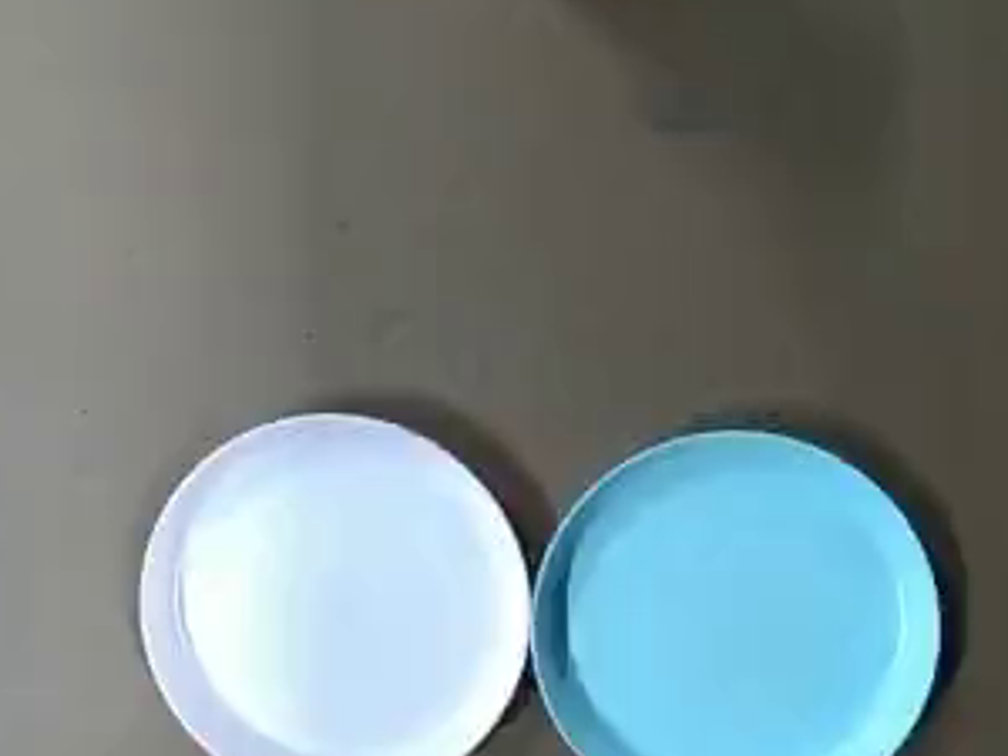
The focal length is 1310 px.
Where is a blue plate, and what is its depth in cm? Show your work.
Location: (740, 619)
Endpoints: (535, 628), (939, 628)
Size in the image = 939 − 535 = 404 px
Physical size ≈ 18.2 cm
Distance from the camera = focal length × physical size ÷ size in the image = 1310 × 18.2 ÷ 404 = 59.0 cm
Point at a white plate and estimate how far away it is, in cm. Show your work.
Location: (337, 576)
Endpoints: (142, 608), (529, 608)
Size in the image = 529 − 142 = 387 px
Physical size ≈ 18.3 cm
Distance from the camera = focal length × physical size ÷ size in the image = 1310 × 18.3 ÷ 387 = 61.9 cm
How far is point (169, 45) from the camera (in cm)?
60.9
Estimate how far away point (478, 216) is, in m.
0.60
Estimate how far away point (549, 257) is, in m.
0.60
